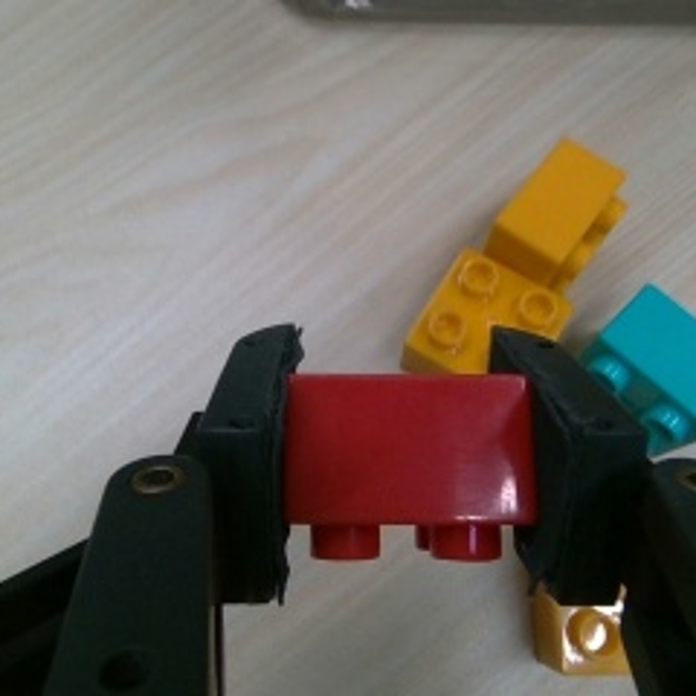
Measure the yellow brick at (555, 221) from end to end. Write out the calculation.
Real size ~ 3.4 cm
Edge pixels: (520, 271), (599, 160)
Size in pixels = sqrt((599 - 520)**2 + (271 - 160)**2) = 136 px
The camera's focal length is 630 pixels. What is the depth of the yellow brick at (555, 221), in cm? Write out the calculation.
Distance from the camera = focal length * real size / size in pixels = 630 * 3.4 / 136 = 15.8 cm
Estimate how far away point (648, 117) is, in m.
0.20
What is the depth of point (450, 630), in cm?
15.0
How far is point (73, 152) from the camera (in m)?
0.20
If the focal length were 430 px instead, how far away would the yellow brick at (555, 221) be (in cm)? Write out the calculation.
Distance from the camera = focal length * real size / size in pixels = 430 * 3.4 / 136 = 10.8 cm
